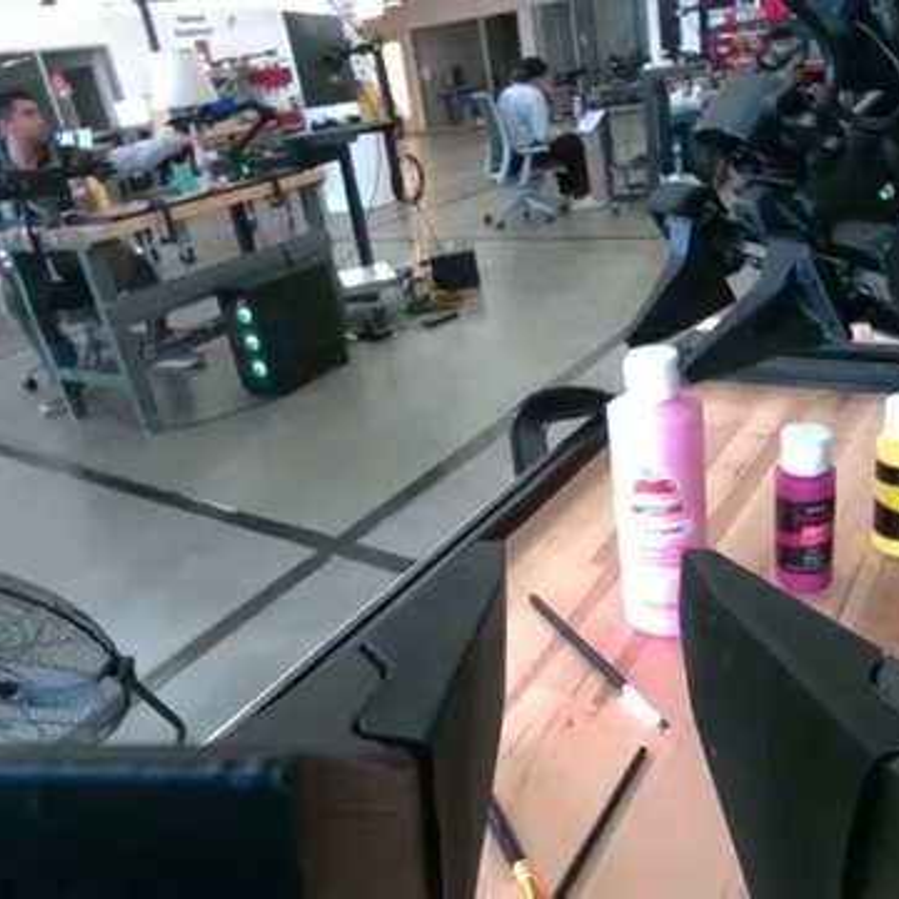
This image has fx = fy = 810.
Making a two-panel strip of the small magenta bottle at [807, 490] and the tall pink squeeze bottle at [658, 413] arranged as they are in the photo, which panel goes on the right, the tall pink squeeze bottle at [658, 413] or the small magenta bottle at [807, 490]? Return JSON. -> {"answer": "the small magenta bottle"}
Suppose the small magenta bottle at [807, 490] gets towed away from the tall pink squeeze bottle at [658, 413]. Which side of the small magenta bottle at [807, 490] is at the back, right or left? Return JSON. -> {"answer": "left"}
